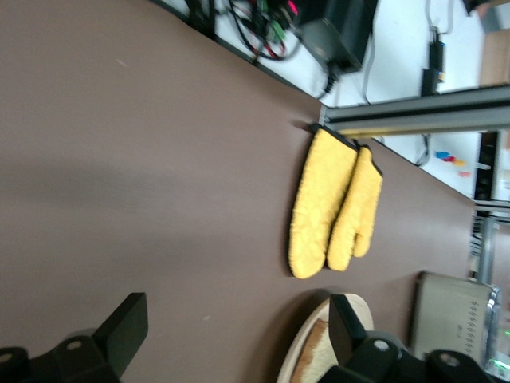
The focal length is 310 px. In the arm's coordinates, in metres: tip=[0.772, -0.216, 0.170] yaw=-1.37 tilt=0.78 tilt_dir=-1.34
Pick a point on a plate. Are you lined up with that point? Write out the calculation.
Plate: pixel (296, 356)
Going straight down, the gripper lands at: (118, 255)
Offset right in the image ≈ 0.232 m
Offset up in the image ≈ -0.191 m
Image right, in the arm's axes = (cos(yaw), sin(yaw)) = (cos(-1.37), sin(-1.37)) = (0.199, -0.980)
Image up, in the arm's axes = (-sin(yaw), cos(yaw)) = (0.980, 0.199)
Move = offset right · image right + offset up · image up = 0.232 · (0.199, -0.980) + (-0.191) · (0.980, 0.199) = (-0.141, -0.265) m
Goal = tip + move = (0.772, -0.216) + (-0.141, -0.265) = (0.631, -0.481) m
Distance to move = √((-0.141)² + (-0.265)²) = 0.300 m
Lined up (within 0.02 m)? 0.300 ≥ 0.02, so no
